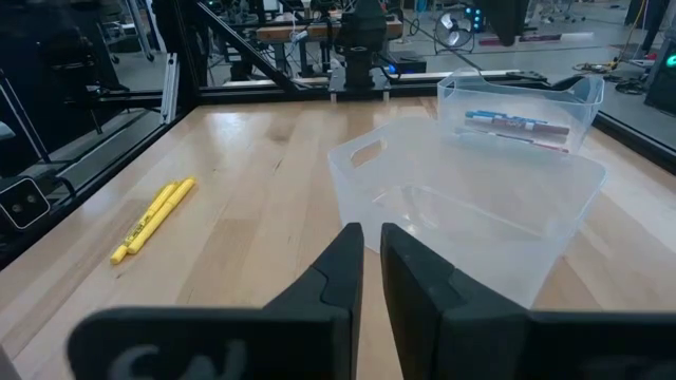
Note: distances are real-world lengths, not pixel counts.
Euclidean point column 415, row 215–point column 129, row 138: 53 centimetres
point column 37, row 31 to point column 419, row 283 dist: 98 centimetres
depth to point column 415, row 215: 36 centimetres
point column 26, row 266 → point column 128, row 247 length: 9 centimetres
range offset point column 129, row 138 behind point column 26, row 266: 29 centimetres
